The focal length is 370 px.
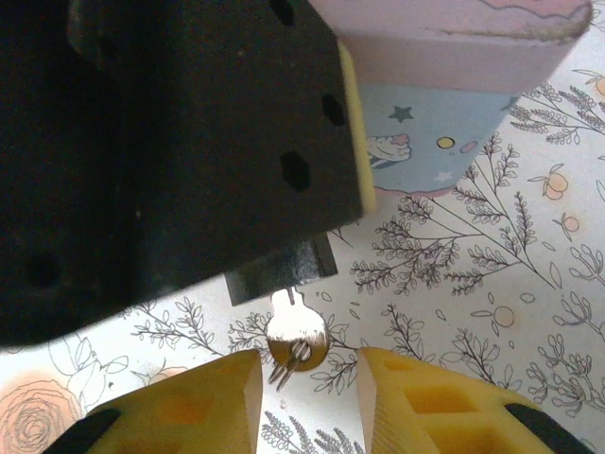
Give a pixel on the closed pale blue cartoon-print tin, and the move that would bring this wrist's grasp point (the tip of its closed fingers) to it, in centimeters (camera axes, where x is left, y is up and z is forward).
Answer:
(425, 123), offset (-3.3, 6.5, 1.0)

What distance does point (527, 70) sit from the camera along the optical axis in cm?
8.4

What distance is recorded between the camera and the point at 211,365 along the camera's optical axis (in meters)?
0.082

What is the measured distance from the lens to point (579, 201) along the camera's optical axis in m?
0.171

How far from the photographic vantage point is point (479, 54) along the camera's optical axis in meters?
0.081

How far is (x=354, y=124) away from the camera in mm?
67

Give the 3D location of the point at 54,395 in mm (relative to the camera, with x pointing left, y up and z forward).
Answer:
(105, -70, 152)

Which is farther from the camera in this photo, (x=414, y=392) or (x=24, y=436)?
(x=24, y=436)

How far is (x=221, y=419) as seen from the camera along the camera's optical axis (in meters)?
0.061

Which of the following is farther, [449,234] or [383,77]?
[449,234]

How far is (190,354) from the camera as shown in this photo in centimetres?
15.6

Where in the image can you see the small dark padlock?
(281, 271)

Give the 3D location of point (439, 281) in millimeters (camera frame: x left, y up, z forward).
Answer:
(-59, -24, 163)

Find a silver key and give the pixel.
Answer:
(296,336)

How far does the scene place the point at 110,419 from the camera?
6.1cm

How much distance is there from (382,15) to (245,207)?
6.0cm

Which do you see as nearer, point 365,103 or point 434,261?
point 365,103

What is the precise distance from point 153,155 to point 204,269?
1.4cm

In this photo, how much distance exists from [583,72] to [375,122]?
155 mm

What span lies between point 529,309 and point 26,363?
218 mm
